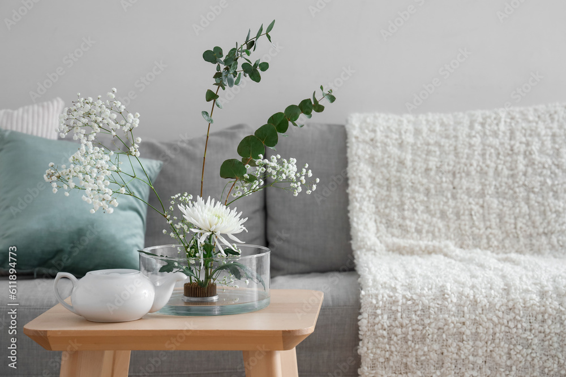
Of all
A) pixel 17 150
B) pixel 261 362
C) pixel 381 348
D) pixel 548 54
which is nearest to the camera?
pixel 261 362

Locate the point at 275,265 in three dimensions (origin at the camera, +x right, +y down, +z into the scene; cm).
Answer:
(-2, 24, 142)

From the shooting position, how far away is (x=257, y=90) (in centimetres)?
176

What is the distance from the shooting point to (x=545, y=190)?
1361 millimetres

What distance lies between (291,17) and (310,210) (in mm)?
790

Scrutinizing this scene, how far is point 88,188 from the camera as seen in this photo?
0.66m

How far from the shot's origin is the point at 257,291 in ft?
2.38

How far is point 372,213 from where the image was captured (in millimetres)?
1411

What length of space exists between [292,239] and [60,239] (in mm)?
665

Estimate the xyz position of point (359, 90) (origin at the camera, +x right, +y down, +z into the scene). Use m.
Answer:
(0.30, -0.38, 1.74)

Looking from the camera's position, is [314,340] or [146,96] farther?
[146,96]

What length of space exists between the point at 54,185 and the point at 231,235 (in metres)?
0.28

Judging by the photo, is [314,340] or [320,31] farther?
[320,31]

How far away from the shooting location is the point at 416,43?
5.65 feet

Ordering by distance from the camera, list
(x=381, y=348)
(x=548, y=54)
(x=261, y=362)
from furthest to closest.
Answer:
(x=548, y=54)
(x=381, y=348)
(x=261, y=362)

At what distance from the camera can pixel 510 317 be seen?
0.98m

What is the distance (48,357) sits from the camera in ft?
3.34

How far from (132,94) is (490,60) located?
139 centimetres

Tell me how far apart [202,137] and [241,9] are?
1.88 ft

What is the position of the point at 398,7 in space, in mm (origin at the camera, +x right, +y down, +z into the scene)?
(440, -694, 1716)

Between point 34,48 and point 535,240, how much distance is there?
1.91m

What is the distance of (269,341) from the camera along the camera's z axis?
2.02 feet

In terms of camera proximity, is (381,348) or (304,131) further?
(304,131)
